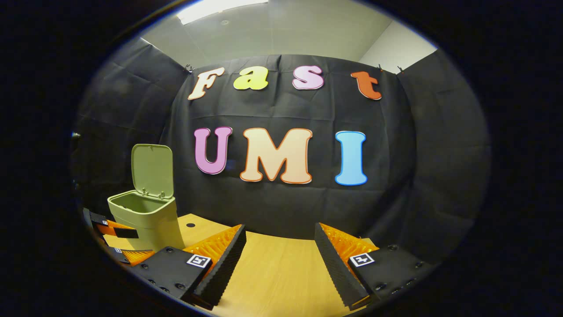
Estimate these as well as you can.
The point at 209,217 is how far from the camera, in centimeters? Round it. The depth is 69 cm.
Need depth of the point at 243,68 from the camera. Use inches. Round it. Looks like 30 in.
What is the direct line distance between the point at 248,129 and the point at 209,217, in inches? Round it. That's roughly 24 in.
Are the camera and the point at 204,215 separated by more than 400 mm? Yes
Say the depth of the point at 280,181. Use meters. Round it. Estimated at 0.65 m.
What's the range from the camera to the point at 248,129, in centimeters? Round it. About 69 cm.
